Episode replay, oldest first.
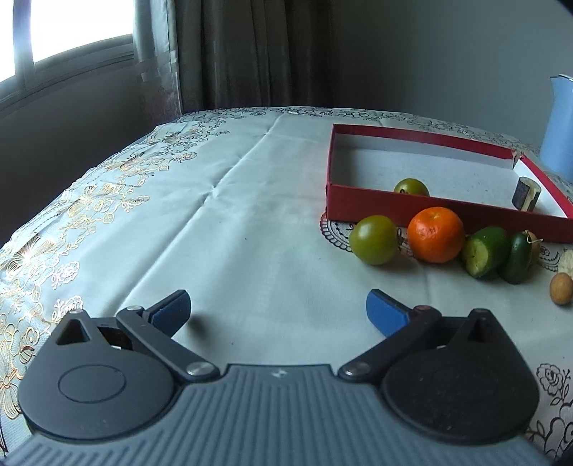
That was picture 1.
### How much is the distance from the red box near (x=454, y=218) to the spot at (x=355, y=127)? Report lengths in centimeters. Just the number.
22.4

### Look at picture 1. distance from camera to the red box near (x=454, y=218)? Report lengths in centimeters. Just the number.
16.2

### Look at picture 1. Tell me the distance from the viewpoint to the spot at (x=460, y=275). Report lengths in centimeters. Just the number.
16.5

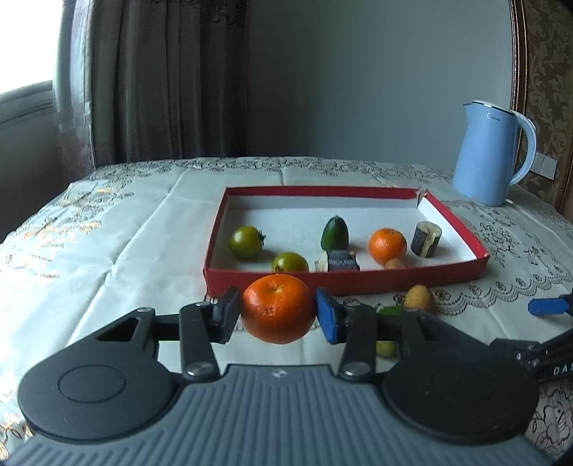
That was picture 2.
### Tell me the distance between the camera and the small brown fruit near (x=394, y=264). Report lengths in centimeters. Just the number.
24.2

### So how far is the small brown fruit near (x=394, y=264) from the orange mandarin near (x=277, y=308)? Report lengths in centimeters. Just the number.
16.5

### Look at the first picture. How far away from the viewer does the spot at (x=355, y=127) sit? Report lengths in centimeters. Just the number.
34.1

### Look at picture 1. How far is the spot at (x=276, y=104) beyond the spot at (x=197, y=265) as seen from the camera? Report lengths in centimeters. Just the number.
73.7

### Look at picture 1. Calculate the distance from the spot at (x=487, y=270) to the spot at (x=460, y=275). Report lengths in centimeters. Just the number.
2.3

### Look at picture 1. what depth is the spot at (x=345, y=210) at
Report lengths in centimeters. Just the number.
21.4

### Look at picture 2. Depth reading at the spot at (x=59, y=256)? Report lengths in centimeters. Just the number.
25.9

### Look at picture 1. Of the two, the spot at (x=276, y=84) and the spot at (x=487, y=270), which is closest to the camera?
spot at (x=487, y=270)

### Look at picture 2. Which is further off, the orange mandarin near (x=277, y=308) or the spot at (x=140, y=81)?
spot at (x=140, y=81)

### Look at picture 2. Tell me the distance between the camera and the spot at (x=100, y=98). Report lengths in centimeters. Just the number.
53.8

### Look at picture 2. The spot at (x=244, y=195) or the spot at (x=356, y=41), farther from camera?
spot at (x=356, y=41)

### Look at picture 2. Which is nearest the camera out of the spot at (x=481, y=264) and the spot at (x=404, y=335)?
spot at (x=404, y=335)

